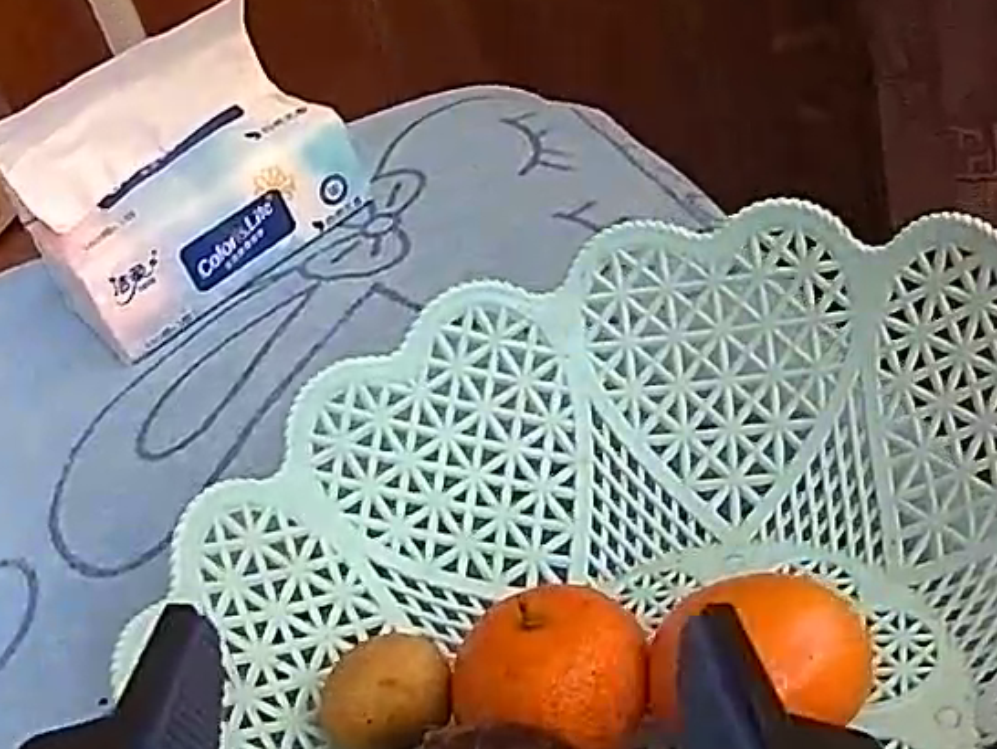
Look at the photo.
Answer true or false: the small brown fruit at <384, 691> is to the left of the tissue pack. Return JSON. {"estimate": "false"}
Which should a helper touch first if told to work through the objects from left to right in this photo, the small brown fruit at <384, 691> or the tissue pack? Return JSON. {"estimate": "the tissue pack"}
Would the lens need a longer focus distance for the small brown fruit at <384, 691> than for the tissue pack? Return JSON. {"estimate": "no"}
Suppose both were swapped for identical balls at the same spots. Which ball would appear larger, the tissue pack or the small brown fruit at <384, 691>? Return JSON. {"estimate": "the small brown fruit"}
